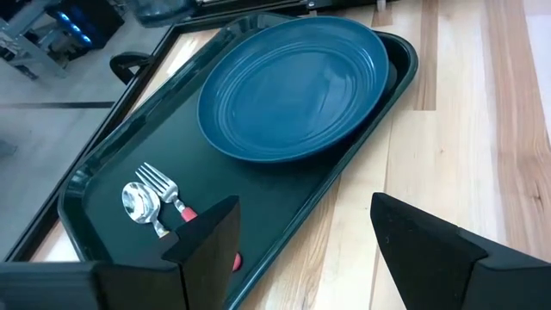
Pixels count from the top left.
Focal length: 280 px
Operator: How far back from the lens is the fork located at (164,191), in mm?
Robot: About 358 mm
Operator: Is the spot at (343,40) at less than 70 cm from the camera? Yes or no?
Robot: Yes
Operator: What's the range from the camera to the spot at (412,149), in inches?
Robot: About 11.4 in
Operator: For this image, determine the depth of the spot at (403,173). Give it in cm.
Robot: About 27.8 cm
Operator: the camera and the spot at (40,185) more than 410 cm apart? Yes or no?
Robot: No
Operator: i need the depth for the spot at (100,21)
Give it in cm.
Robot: About 305.3 cm
